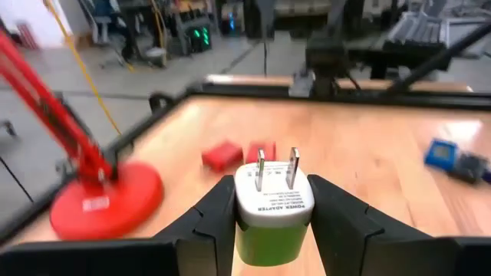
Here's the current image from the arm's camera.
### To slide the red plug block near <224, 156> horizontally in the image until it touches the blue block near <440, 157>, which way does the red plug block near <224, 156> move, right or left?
right

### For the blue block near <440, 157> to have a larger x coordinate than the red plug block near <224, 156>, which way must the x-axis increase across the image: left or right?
right

